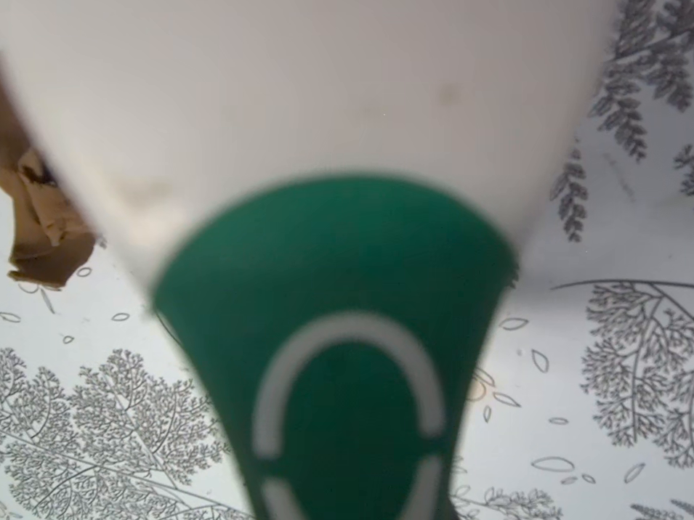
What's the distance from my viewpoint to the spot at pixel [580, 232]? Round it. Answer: 0.11 meters
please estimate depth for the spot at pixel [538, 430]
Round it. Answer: 0.13 meters
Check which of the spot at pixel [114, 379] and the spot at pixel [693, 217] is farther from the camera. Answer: the spot at pixel [114, 379]
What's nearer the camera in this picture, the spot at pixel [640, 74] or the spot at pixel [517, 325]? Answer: the spot at pixel [640, 74]
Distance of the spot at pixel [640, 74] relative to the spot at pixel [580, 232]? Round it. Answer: 0.03 meters
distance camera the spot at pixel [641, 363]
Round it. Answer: 0.12 meters
